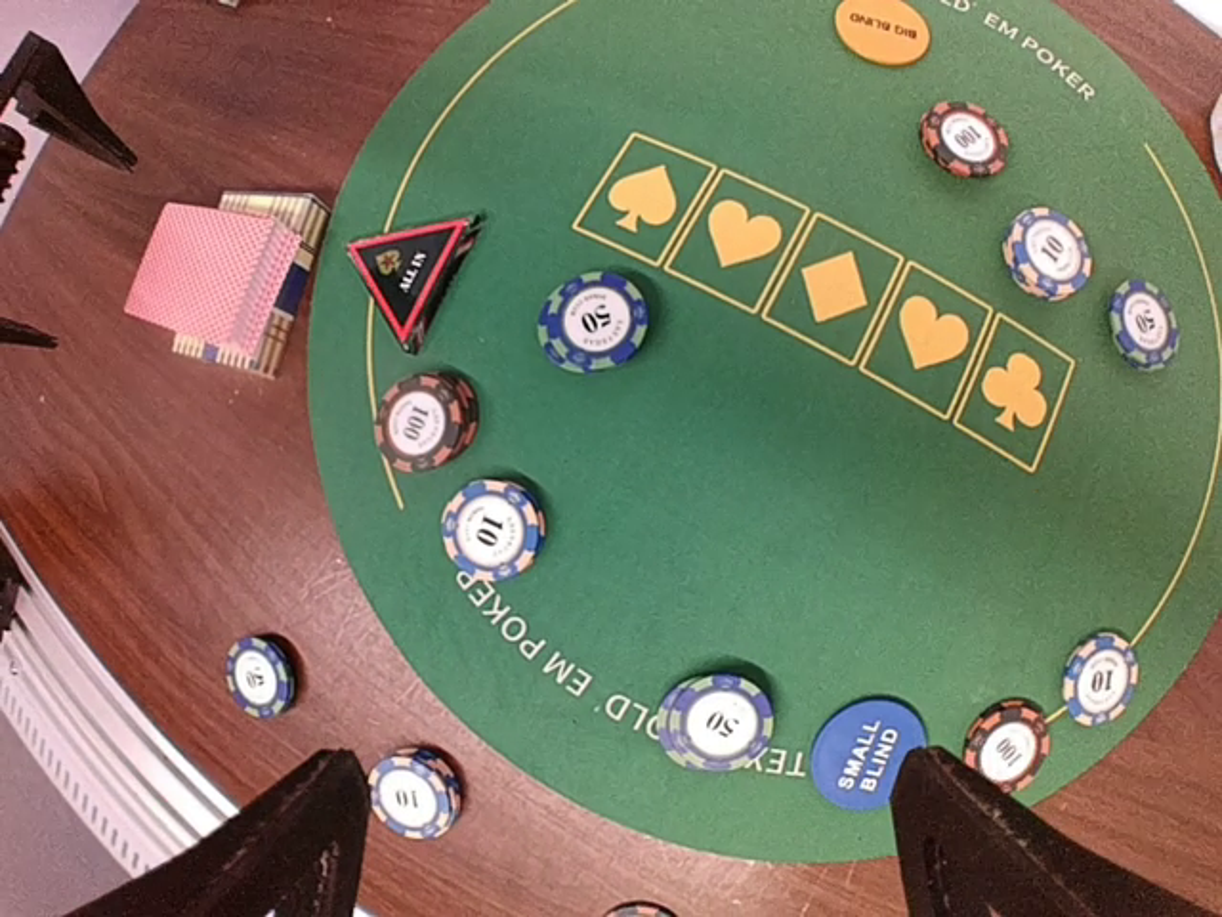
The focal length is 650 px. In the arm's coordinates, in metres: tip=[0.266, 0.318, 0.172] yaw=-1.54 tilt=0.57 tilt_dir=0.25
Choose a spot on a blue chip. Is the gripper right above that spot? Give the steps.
Blue chip: pixel (860, 753)
Spot straight below the gripper: (687, 649)
Offset right in the picture: about 0.070 m
Offset up in the picture: about -0.046 m
Picture right, in the arm's axes = (cos(yaw), sin(yaw)) = (cos(-1.54), sin(-1.54)) = (0.031, -1.000)
Picture up, in the arm's axes = (-sin(yaw), cos(yaw)) = (1.000, 0.031)
Move = offset right * picture right + offset up * picture up = 0.070 * (0.031, -1.000) + (-0.046) * (1.000, 0.031) = (-0.044, -0.071) m
Target = tip + move = (0.266, 0.318) + (-0.044, -0.071) = (0.222, 0.247) m
Distance to move = sqrt((-0.044)^2 + (-0.071)^2) = 0.084 m
Lined up (within 0.02 m)? 0.084 >= 0.02, so no
